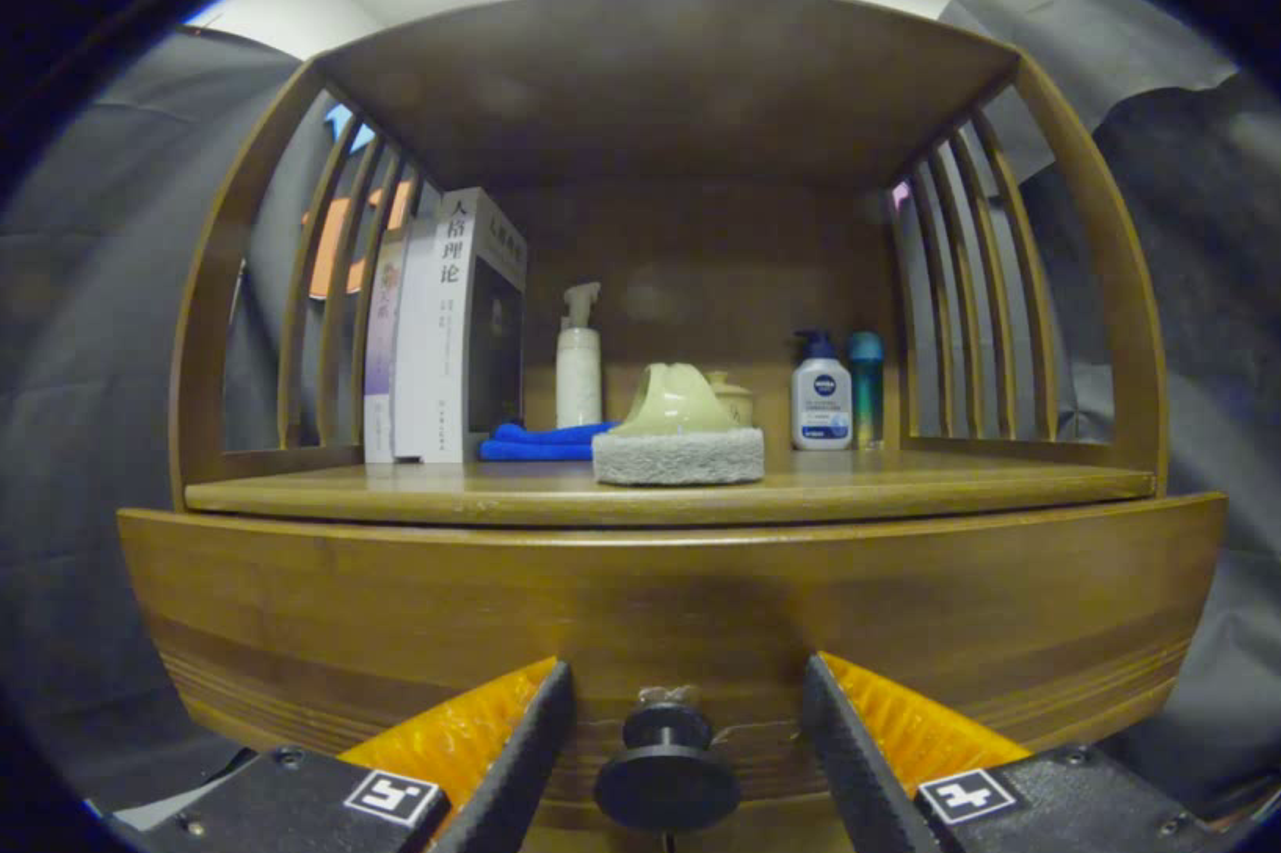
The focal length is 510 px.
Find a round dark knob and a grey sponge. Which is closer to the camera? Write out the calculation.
Round dark knob: pixel (667, 789), depth ≈ 10.4 cm
Grey sponge: pixel (695, 457), depth ≈ 19.6 cm
Depths: 10.4 < 19.6
Answer: round dark knob
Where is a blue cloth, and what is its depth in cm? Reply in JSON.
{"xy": [513, 444], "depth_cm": 37.2}
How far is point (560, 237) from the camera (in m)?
0.50
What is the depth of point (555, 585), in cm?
15.1
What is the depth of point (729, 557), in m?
0.15
